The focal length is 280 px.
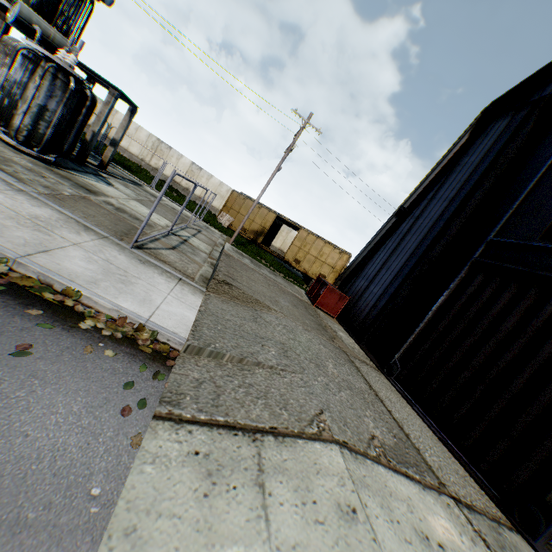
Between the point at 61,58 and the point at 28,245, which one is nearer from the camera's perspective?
the point at 28,245

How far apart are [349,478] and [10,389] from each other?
353cm

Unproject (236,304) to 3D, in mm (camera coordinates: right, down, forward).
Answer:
(-1028, 734, 7227)

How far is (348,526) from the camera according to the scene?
8.45ft

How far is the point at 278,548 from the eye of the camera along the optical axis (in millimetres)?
2250

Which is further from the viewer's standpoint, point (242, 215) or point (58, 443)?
point (242, 215)

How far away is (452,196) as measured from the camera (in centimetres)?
1083

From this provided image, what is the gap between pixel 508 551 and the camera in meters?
3.71

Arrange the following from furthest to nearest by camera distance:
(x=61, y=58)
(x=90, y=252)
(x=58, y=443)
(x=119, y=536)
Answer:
(x=61, y=58), (x=90, y=252), (x=58, y=443), (x=119, y=536)

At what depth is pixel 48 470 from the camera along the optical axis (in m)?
2.16

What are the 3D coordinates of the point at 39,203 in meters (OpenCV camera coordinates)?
(-5.10, -1.55, 5.95)

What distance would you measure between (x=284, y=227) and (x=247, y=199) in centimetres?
825

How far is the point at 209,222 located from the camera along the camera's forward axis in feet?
72.5

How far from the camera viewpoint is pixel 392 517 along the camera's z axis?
294 centimetres

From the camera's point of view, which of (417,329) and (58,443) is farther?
(417,329)

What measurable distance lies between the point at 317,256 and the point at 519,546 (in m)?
21.2

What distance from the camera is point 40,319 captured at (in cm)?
344

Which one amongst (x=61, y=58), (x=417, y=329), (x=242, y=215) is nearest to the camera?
(x=417, y=329)

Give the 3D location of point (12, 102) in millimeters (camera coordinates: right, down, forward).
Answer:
(-8279, -5461, 8672)

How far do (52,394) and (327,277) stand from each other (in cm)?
2240

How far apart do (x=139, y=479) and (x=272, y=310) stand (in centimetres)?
550

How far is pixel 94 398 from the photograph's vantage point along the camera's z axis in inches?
115

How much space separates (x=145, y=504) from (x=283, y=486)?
50.3 inches
